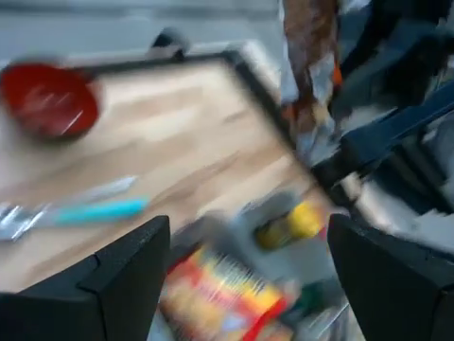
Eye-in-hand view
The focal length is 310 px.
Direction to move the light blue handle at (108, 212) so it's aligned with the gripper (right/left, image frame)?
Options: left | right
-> right
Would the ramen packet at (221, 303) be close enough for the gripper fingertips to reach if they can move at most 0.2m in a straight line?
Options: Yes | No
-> No
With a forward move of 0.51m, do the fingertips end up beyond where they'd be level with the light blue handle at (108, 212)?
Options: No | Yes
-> Yes
